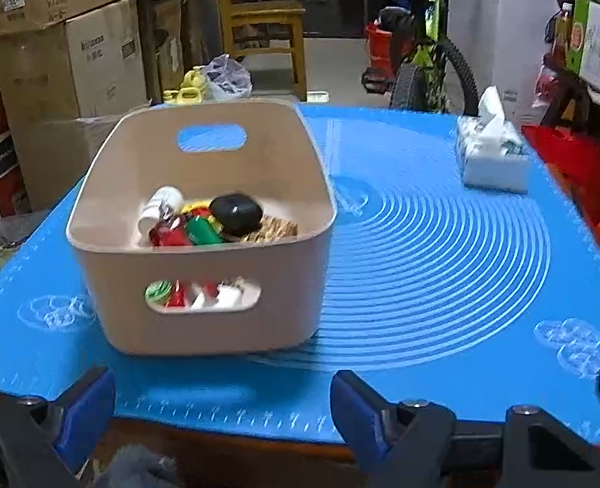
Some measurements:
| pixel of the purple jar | no purple jar visible |
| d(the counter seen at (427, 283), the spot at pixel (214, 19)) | 2.043 m |
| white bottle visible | yes |
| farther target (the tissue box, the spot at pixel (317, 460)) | the tissue box |
